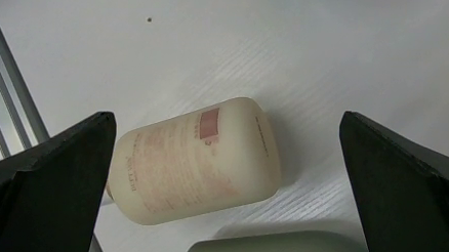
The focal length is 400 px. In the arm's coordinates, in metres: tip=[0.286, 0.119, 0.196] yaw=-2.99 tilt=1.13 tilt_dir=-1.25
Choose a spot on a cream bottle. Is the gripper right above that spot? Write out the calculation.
Cream bottle: pixel (207, 160)
Going straight down, the gripper lands at: (308, 144)
Offset right in the picture ≈ -0.055 m
Offset up in the picture ≈ -0.012 m
Picture right, in the arm's axes = (cos(yaw), sin(yaw)) = (cos(-2.99), sin(-2.99)) = (-0.989, -0.151)
Picture up, in the arm's axes = (-sin(yaw), cos(yaw)) = (0.151, -0.989)
Move = offset right × picture right + offset up × picture up = -0.055 × (-0.989, -0.151) + (-0.012) × (0.151, -0.989) = (0.053, 0.020) m
Goal = tip + move = (0.286, 0.119) + (0.053, 0.020) = (0.339, 0.139) m
Length of the move = √(0.053² + 0.020²) = 0.057 m
Lined up (within 0.02 m)? 0.057 ≥ 0.02, so no
